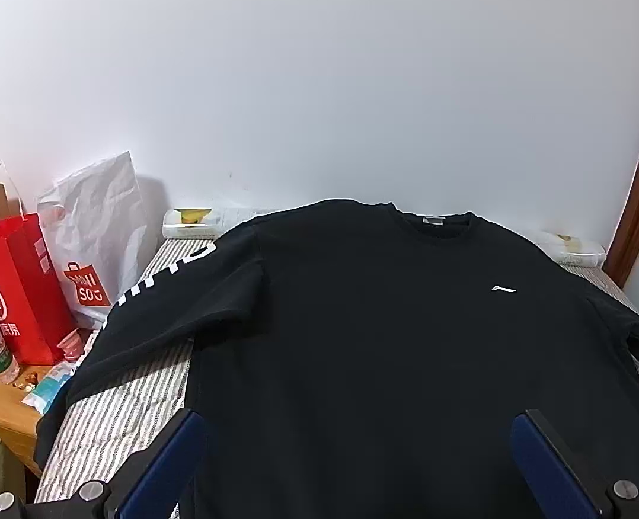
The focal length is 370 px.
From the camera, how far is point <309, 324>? 42.8 cm
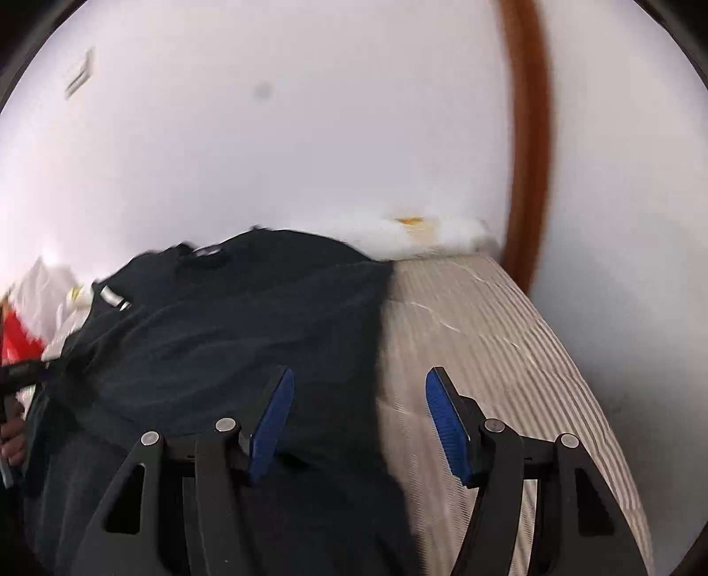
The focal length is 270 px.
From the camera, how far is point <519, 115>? 29.8 cm
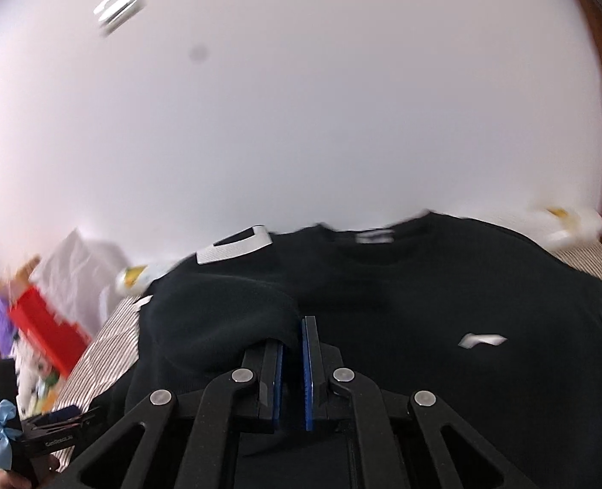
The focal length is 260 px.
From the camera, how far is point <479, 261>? 25.5 cm
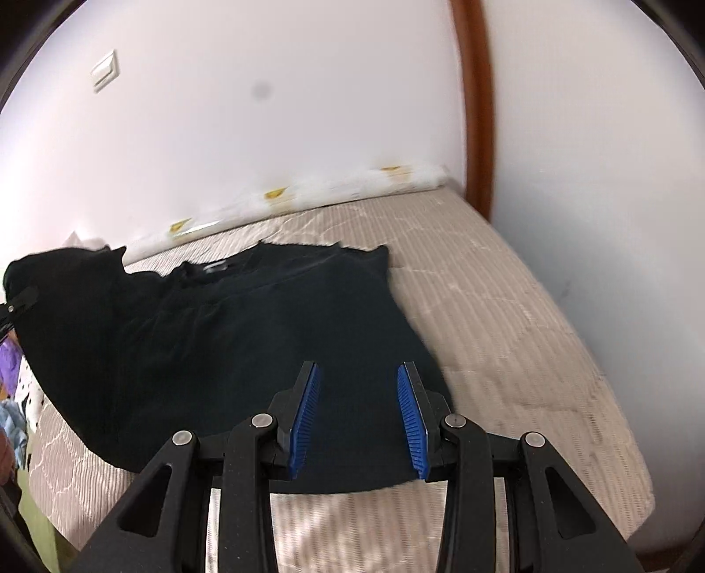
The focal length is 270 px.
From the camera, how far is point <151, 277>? 36.8 cm
